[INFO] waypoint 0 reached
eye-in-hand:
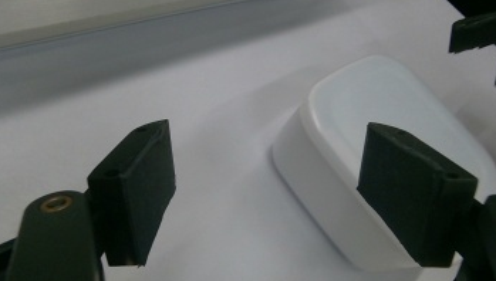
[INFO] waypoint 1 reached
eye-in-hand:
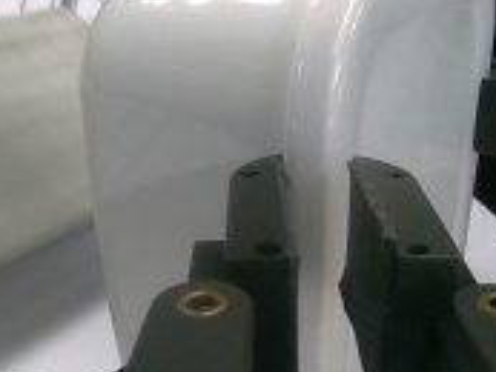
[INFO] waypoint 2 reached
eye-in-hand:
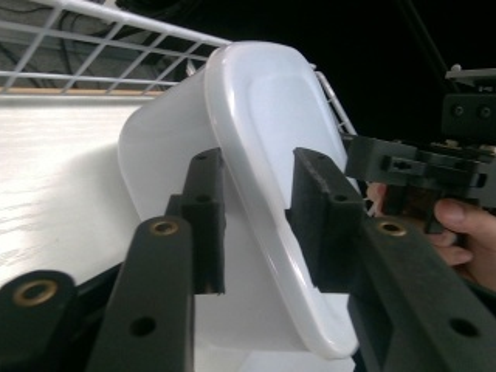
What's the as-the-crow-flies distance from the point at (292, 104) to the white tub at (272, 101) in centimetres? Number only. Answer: 2.2
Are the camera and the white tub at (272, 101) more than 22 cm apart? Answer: No.
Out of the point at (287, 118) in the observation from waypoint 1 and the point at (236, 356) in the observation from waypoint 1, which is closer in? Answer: point at (236, 356) in the observation from waypoint 1
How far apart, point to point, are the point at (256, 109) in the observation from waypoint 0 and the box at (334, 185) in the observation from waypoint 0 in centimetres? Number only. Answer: 9.5
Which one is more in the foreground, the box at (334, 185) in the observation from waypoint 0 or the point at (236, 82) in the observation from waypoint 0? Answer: box at (334, 185) in the observation from waypoint 0
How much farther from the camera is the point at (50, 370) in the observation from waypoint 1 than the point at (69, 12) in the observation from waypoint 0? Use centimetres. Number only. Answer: 7.4
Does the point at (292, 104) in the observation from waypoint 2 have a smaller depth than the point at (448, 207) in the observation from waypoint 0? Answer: No.
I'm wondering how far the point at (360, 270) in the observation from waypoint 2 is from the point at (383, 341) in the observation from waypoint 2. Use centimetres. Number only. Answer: 1.5
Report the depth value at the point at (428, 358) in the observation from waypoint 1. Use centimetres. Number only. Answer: 8.2
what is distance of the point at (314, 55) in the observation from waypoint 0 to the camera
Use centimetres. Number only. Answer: 30.2
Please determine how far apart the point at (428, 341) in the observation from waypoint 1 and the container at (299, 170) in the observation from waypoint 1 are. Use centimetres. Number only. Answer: 5.0
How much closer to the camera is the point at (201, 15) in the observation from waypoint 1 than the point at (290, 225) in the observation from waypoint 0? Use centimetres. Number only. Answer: 5.7
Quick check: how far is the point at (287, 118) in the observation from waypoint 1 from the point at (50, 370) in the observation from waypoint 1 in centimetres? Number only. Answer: 21.1
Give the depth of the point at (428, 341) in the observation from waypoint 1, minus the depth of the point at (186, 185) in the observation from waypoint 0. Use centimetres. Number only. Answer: -10.8
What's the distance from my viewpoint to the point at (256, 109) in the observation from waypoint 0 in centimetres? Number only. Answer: 24.1
